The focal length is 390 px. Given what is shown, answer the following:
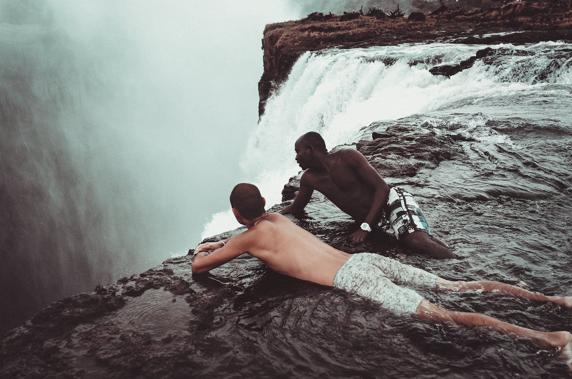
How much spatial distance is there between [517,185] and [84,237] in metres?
42.3

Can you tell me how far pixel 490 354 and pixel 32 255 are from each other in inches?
1514

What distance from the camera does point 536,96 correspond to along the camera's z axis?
9140 millimetres

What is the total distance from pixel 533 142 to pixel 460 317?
5384 mm

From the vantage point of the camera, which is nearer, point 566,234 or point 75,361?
point 75,361

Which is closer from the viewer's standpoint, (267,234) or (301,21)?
(267,234)

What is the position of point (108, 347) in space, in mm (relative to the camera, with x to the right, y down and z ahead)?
(-1048, 935, 2280)

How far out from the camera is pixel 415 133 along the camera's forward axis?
7.09 m

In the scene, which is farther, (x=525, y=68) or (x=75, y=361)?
(x=525, y=68)

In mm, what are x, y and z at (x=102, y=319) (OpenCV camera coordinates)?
(-1261, 889, 2640)

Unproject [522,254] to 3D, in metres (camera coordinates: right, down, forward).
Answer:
(1.92, 0.53, 3.27)

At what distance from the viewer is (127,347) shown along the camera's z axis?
2.28m

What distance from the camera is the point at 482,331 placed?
2.21m

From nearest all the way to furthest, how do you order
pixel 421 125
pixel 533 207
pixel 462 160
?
pixel 533 207 < pixel 462 160 < pixel 421 125

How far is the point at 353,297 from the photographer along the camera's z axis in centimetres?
262

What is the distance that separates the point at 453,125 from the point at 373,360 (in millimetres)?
6574

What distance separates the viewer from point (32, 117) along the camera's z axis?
46.6 metres

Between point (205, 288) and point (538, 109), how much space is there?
817 cm

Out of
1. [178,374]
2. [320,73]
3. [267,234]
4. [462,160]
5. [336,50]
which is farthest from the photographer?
[336,50]

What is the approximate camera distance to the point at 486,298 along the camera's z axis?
8.36 ft

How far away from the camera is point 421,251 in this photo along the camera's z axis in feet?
10.7

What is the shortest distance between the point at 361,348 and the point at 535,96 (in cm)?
923

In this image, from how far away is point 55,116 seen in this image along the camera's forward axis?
5078 centimetres
